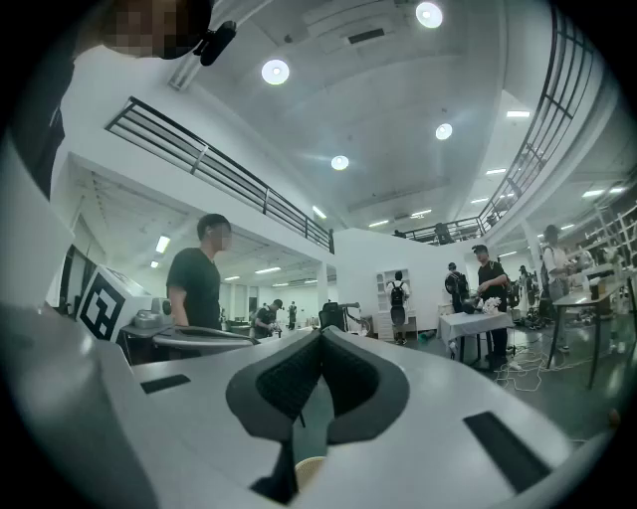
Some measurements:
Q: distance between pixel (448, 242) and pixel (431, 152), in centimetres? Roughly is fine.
Around 371 centimetres.

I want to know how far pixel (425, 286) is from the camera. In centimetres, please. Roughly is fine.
388 centimetres, roughly.

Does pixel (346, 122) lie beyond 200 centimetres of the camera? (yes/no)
Yes.

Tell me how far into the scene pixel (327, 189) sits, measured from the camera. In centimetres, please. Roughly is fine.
I'd estimate 654 centimetres.

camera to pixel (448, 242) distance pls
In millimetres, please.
Roughly 5205 millimetres.

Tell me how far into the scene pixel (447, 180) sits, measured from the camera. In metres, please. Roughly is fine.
Roughly 5.61 metres from the viewpoint.

